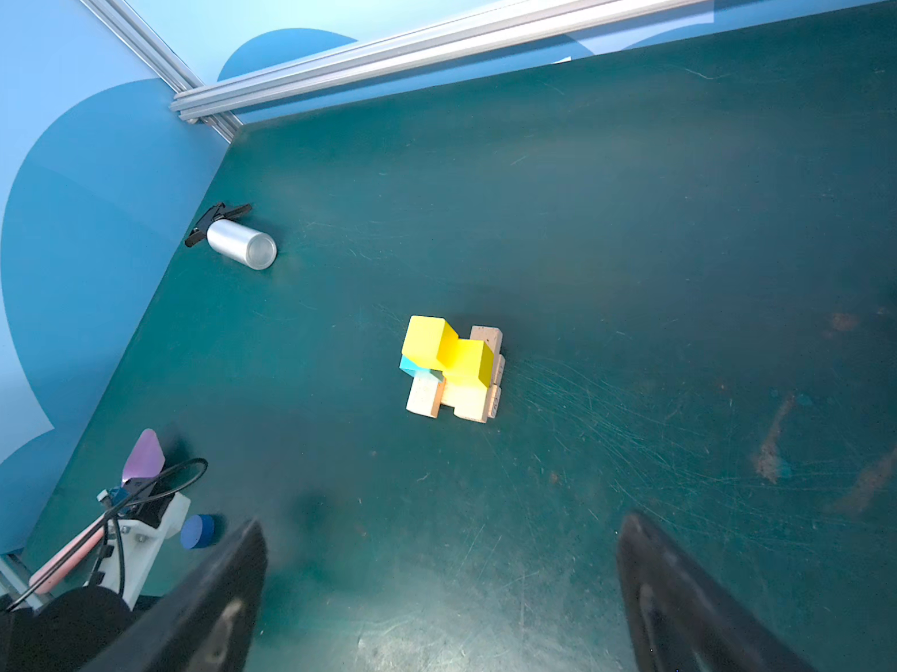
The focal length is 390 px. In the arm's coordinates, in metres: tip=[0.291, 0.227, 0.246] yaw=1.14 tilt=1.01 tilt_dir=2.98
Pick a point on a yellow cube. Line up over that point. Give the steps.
Yellow cube: pixel (429, 338)
Where the gripper would land: (555, 534)
Gap right in the image ≈ -0.060 m
Gap up in the image ≈ 0.122 m
Image right, in the arm's axes = (cos(yaw), sin(yaw)) = (cos(1.14), sin(1.14)) = (0.418, 0.909)
Image up, in the arm's axes = (-sin(yaw), cos(yaw)) = (-0.909, 0.418)
Move = gap right × image right + gap up × image up = -0.060 × (0.418, 0.909) + 0.122 × (-0.909, 0.418) = (-0.136, -0.004) m
Target = tip + move = (0.291, 0.227) + (-0.136, -0.004) = (0.155, 0.223) m
Length of the move = √((-0.136)² + (-0.004)²) = 0.136 m
Lined up before the move (within 0.02 m)? 0.136 ≥ 0.02, so no
